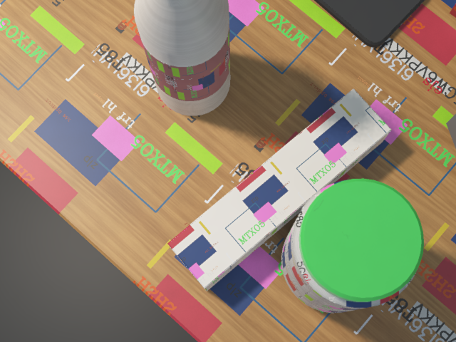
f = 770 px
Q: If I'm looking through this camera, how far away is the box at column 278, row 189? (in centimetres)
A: 56.0cm
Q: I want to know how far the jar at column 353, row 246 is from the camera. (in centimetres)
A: 44.6cm
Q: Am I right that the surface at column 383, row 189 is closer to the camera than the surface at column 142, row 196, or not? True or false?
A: true
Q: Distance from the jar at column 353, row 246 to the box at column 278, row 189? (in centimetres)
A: 12.3cm
